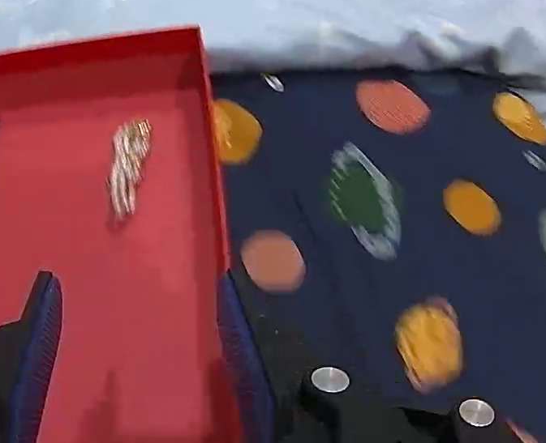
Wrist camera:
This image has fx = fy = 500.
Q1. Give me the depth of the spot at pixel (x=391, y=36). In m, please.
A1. 0.315

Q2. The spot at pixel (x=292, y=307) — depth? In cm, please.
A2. 23.9

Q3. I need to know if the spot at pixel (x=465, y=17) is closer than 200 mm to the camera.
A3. nope

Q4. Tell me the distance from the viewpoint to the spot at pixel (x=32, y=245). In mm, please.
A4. 247

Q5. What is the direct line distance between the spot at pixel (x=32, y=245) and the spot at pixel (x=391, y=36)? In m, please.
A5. 0.258

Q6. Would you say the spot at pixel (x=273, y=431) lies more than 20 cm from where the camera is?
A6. nope

